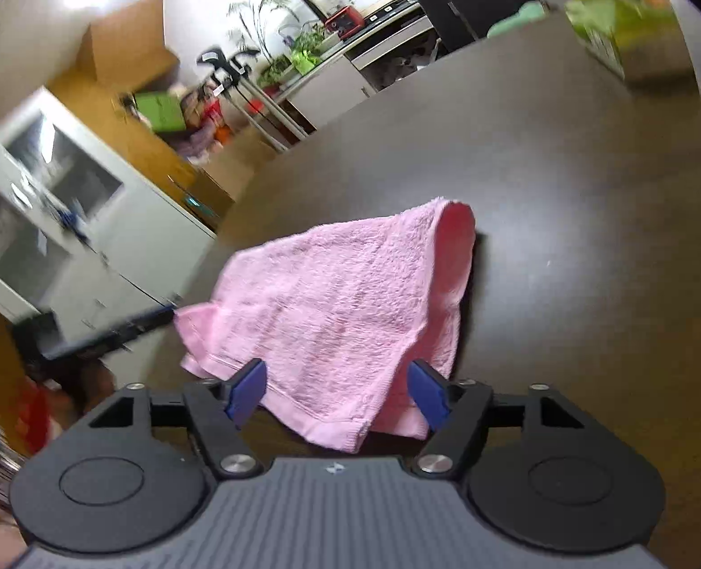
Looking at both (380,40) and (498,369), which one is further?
(380,40)

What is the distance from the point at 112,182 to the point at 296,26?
1.43 meters

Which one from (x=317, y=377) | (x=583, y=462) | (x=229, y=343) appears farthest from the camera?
(x=229, y=343)

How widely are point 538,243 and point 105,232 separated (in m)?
1.46

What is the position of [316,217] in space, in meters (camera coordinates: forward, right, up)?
(0.415, -0.042, 0.085)

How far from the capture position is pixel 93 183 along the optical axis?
109.2cm

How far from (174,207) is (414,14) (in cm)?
143.1

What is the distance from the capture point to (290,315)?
0.28 m

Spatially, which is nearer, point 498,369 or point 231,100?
point 498,369

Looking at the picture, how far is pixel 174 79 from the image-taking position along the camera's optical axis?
2.02m

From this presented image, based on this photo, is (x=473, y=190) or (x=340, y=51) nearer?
(x=473, y=190)

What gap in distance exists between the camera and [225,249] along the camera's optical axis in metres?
0.61

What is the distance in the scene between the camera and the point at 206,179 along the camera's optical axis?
61.30 inches

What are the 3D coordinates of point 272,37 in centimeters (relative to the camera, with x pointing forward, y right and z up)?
(162.6, -47.0, 154.6)

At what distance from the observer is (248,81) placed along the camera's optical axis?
4.382ft

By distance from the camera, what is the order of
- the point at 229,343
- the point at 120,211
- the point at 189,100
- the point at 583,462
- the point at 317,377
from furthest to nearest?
the point at 189,100 > the point at 120,211 > the point at 229,343 > the point at 317,377 > the point at 583,462

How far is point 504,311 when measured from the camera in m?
0.18

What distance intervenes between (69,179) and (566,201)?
1632 millimetres

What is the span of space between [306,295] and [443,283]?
0.418 ft

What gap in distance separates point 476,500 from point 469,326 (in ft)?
0.49

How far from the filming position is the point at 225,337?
0.34 meters

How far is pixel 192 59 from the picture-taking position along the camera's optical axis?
73.66 inches

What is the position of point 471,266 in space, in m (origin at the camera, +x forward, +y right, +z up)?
(0.210, 0.080, 0.012)
